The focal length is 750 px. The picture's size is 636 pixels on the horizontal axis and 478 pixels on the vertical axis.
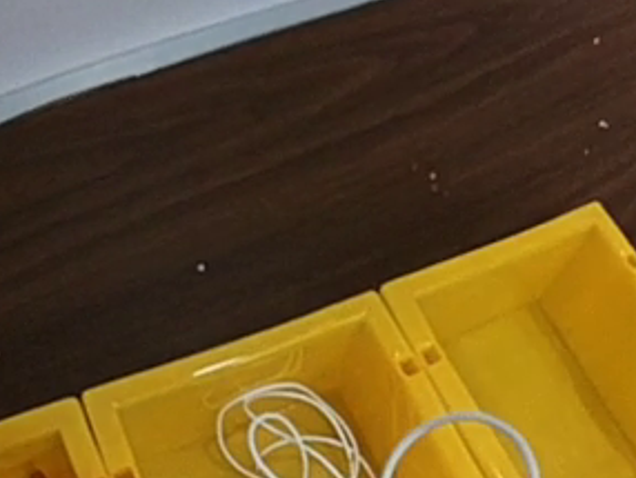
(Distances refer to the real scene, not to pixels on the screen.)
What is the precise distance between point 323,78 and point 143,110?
113mm

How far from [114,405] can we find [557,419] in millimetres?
216

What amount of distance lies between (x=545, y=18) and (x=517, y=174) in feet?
0.524

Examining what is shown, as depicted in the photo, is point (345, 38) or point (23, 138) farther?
point (345, 38)

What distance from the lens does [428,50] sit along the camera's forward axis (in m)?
0.484

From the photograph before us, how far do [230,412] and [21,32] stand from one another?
25.1 centimetres

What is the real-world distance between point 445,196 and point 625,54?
0.215 m

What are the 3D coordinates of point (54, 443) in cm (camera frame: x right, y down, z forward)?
(-9.4, 7.3, 24.9)

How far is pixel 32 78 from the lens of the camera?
432mm

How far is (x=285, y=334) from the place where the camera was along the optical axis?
27.8 cm

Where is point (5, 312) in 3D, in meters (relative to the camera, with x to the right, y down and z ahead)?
(-0.153, 0.038, 0.347)

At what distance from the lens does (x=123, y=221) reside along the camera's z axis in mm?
385

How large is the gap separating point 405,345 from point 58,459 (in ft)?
0.445

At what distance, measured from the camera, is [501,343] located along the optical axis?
37.2 cm

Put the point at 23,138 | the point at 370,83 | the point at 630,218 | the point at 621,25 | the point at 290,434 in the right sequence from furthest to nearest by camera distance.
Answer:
the point at 621,25 → the point at 370,83 → the point at 630,218 → the point at 23,138 → the point at 290,434

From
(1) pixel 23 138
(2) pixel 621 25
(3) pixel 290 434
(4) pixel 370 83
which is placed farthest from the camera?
(2) pixel 621 25

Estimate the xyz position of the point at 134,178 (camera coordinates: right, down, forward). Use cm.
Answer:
(-10.0, -3.1, 40.0)

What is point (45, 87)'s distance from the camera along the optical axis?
0.425 m

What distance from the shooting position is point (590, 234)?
1.080 ft

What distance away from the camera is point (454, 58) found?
484mm

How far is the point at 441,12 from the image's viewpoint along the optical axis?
0.509 metres

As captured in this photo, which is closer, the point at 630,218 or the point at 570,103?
the point at 630,218

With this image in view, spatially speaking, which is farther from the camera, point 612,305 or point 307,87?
point 307,87
